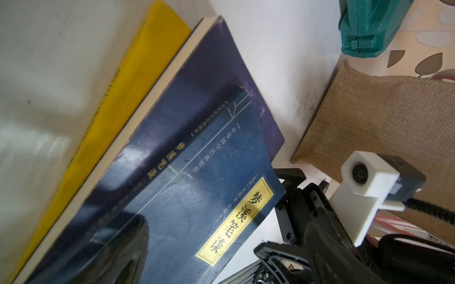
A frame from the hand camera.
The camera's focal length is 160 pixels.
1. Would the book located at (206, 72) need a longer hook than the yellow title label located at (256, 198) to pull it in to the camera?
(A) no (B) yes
(A) no
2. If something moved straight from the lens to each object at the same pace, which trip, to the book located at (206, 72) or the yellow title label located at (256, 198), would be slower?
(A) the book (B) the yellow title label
(B) the yellow title label
